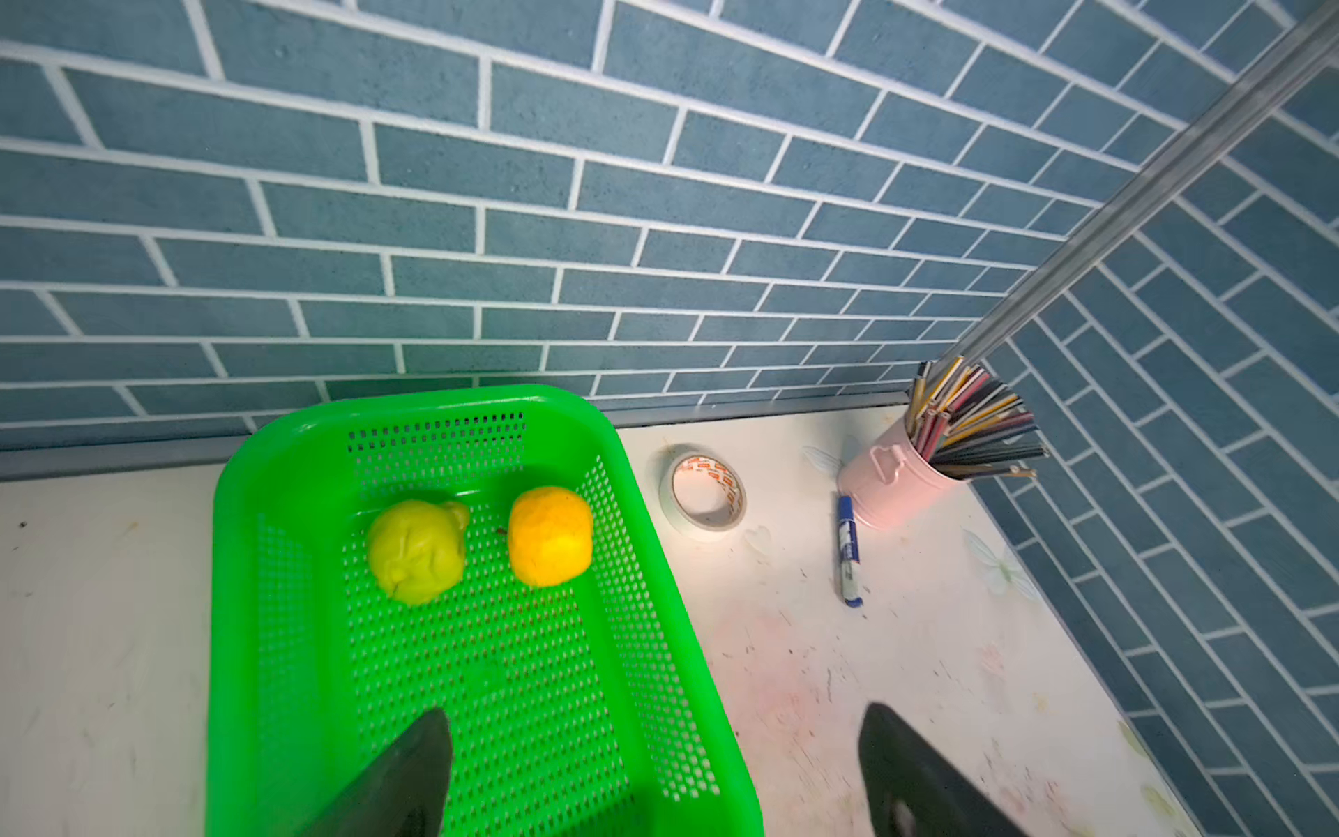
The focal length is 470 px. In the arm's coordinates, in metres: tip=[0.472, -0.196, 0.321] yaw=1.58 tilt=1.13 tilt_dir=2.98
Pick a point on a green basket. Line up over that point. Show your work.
Green basket: pixel (565, 675)
Going straight down, the gripper lands at: (498, 799)
Error right in the picture ≈ 0.038 m
Error up in the picture ≈ 0.078 m
Picture right, in the arm's axes = (cos(yaw), sin(yaw)) = (cos(1.58), sin(1.58)) = (-0.009, 1.000)
Picture up, in the arm's axes = (-sin(yaw), cos(yaw)) = (-1.000, -0.009)
Move = error right × picture right + error up × picture up = 0.038 × (-0.009, 1.000) + 0.078 × (-1.000, -0.009) = (-0.078, 0.037) m
Goal = tip + move = (0.472, -0.196) + (-0.078, 0.037) = (0.394, -0.159) m
Distance to move = √((-0.078)² + 0.037²) = 0.086 m
Lined up before the move (within 0.02 m)? 0.086 ≥ 0.02, so no
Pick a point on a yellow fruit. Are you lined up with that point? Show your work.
Yellow fruit: pixel (551, 527)
Going straight down, the gripper lands at: (498, 799)
Error right in the picture ≈ 0.003 m
Error up in the picture ≈ 0.158 m
Picture right, in the arm's axes = (cos(yaw), sin(yaw)) = (cos(1.58), sin(1.58)) = (-0.009, 1.000)
Picture up, in the arm's axes = (-sin(yaw), cos(yaw)) = (-1.000, -0.009)
Move = error right × picture right + error up × picture up = 0.003 × (-0.009, 1.000) + 0.158 × (-1.000, -0.009) = (-0.158, 0.002) m
Goal = tip + move = (0.472, -0.196) + (-0.158, 0.002) = (0.314, -0.194) m
Distance to move = √((-0.158)² + 0.002²) = 0.158 m
Lined up (within 0.02 m)? 0.158 ≥ 0.02, so no
